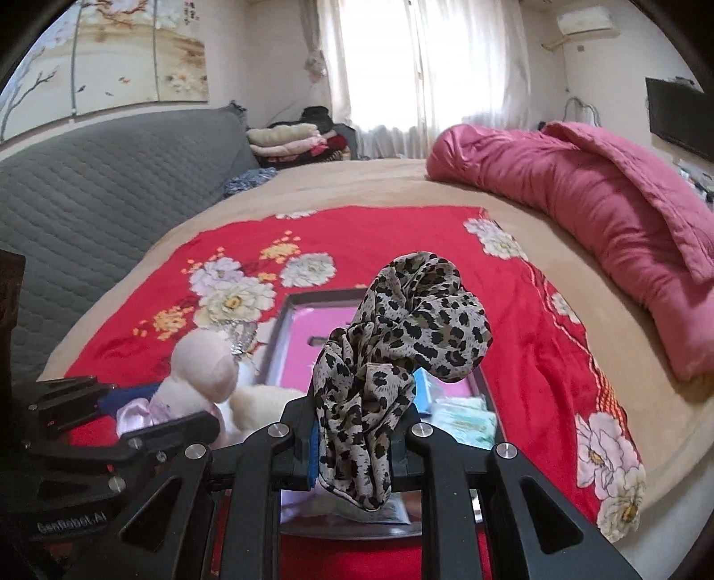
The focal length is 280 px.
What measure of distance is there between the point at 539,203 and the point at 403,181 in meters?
0.562

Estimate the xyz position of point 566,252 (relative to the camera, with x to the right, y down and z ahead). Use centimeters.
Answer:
(50.8, -12.5, 49.8)

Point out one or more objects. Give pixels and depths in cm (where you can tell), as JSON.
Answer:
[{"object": "crimson quilt", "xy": [603, 201]}, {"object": "bunched leopard-print scarf", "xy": [402, 339], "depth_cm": 9.5}, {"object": "grey padded headboard", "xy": [89, 188]}]

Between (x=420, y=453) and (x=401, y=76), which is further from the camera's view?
(x=401, y=76)

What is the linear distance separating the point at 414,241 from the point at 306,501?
0.511m

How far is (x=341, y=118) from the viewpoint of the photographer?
2201mm

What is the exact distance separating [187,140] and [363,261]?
121.4 cm

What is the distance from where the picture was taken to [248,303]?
1.453ft

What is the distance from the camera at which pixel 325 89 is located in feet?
6.891

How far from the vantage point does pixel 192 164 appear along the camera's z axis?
1.043 m

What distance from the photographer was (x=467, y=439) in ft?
0.543

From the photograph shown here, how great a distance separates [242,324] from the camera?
1.286ft

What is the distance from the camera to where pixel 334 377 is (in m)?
0.094

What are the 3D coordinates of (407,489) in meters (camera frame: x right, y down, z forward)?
(0.016, 0.052, 0.065)

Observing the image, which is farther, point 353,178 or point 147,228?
point 353,178

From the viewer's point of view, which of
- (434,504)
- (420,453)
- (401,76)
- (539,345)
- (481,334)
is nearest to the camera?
(434,504)

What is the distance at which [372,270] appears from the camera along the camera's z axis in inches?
19.29

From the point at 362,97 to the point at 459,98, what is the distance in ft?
3.219
